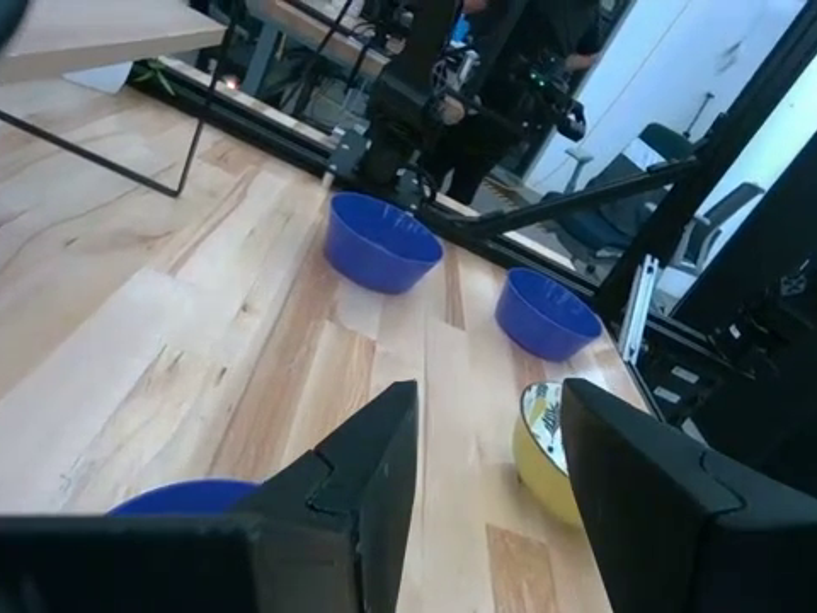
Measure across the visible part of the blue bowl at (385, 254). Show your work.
True span ~ 10.1 cm
Edges: (328, 221), (427, 271)
Span in pixels = sqrt((427 - 328)**2 + (271 - 221)**2) = 111 px
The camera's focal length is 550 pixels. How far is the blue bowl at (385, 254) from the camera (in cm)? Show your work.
Distance from the camera = focal length * true span / span in pixels = 550 * 10.1 / 111 = 50.0 cm
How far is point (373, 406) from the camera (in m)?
0.091
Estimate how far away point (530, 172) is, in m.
4.119
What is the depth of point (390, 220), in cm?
58.6
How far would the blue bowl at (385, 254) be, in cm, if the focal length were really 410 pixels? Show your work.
Distance from the camera = focal length * true span / span in pixels = 410 * 10.1 / 111 = 37.3 cm
